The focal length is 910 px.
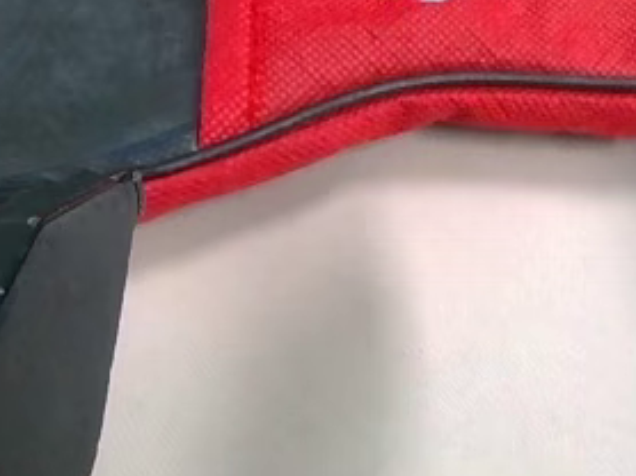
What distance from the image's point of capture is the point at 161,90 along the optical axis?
161 millimetres

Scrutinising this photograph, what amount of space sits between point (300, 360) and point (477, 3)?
0.250 ft

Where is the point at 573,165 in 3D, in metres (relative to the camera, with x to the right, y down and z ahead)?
(0.052, -0.015, 0.180)

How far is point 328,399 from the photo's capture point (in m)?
0.15

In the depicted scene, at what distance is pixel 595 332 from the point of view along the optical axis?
165 millimetres

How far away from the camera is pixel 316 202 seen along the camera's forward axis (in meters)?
0.17

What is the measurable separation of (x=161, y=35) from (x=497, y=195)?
71 mm

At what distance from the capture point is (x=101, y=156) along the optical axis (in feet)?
0.50

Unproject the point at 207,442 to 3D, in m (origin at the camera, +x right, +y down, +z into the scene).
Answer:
(-0.017, 0.032, 0.147)

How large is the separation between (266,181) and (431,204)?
31mm

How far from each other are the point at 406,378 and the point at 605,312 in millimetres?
41

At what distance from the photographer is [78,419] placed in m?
0.08

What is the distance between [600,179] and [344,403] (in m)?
0.07

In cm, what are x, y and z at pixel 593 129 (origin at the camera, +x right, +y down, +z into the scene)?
(5.4, -2.1, 17.4)

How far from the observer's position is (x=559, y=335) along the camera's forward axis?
0.16 meters

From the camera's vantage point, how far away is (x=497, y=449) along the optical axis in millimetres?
153

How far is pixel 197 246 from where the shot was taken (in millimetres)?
161
